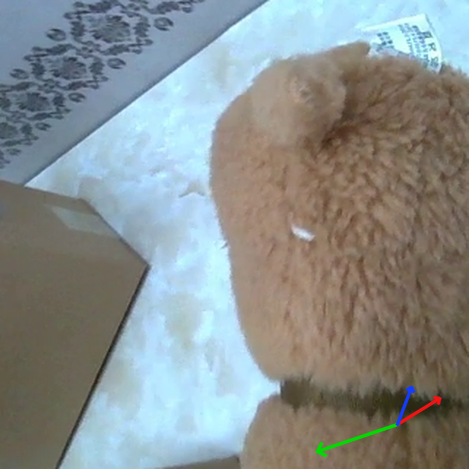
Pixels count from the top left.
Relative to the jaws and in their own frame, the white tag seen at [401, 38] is 75 mm to the right, 44 mm up and 149 mm forward.
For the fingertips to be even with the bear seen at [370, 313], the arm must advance 92 mm.
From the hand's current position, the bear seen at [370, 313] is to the right.
